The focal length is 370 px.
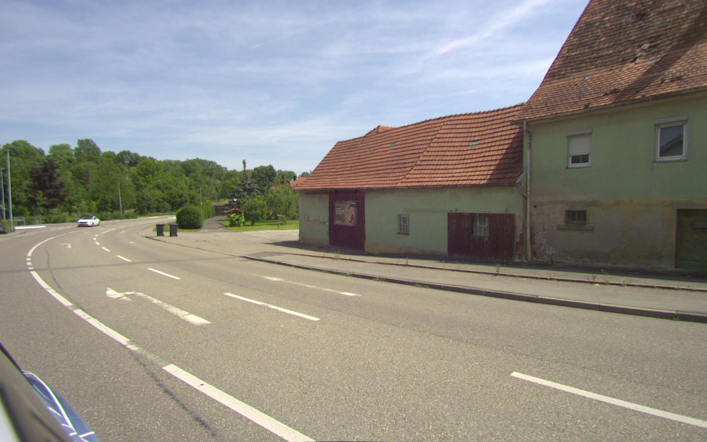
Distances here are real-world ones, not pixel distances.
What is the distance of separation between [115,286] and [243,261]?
6.35 meters

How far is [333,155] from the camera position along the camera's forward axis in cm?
2859

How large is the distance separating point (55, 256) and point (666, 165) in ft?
80.6

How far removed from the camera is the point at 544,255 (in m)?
13.2

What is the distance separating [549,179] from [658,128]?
3.23 metres

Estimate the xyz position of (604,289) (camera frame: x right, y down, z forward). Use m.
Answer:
(5.10, 1.35, 7.32)

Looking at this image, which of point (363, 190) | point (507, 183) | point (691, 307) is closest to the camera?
point (691, 307)

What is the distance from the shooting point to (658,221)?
10513mm

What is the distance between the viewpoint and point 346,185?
22.7 m

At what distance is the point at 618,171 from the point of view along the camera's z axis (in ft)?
37.1

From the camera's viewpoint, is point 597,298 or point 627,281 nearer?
point 597,298

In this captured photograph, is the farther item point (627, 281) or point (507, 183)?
point (507, 183)

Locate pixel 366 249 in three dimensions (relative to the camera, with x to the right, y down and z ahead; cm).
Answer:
(106, 164, 2085)

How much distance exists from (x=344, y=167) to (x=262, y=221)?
2704cm

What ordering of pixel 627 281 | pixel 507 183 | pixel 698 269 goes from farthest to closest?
1. pixel 507 183
2. pixel 698 269
3. pixel 627 281

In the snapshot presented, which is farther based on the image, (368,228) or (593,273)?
(368,228)

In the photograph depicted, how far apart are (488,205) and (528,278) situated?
21.2ft

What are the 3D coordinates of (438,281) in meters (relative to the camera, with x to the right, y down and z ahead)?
(2.22, 1.48, 9.08)

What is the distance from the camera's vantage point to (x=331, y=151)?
1164 inches

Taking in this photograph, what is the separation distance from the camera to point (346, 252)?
22.5 metres

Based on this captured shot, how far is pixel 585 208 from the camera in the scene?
1202cm

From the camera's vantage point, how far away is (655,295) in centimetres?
669

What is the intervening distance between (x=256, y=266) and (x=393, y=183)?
329 inches
